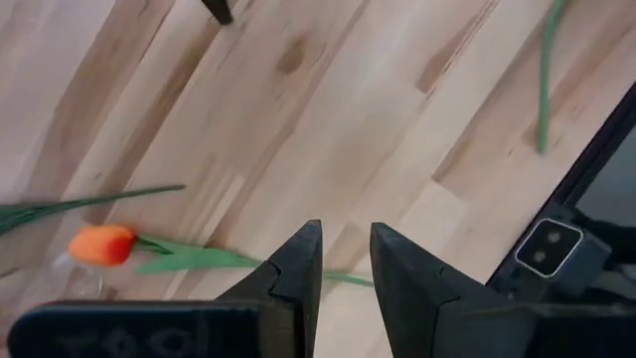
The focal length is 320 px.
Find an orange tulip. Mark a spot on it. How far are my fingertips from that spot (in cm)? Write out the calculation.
Where the fingertips would meet: at (349, 238), depth ≈ 11.0 cm
Orange tulip: at (101, 243), depth ≈ 26.2 cm
Ahead = object depth - fingertip depth = 26.2 - 11.0 = 15.2 cm
Right of the fingertips ≈ -18.9 cm
Down from the fingertips ≈ 3.1 cm
Distance = √(ahead² + right² + down²) = √(15.2² + (-18.9)² + 3.1²) = 24.5 cm
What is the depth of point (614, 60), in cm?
26.8
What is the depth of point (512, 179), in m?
0.278
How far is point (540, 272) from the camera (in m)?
0.241
